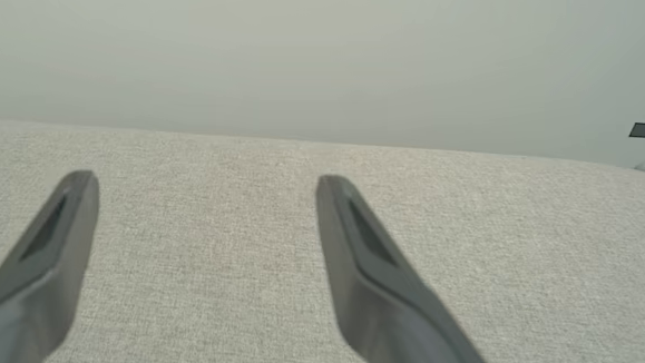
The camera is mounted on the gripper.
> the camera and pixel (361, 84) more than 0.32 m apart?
yep
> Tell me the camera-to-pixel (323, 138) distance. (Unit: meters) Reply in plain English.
Depth: 0.739 m.
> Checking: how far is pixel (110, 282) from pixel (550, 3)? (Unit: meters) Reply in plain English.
Looks like 0.569 m.
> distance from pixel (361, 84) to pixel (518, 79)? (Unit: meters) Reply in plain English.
Best guess: 0.180 m.
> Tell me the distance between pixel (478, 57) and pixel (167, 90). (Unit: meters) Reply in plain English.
I'd say 0.377 m.
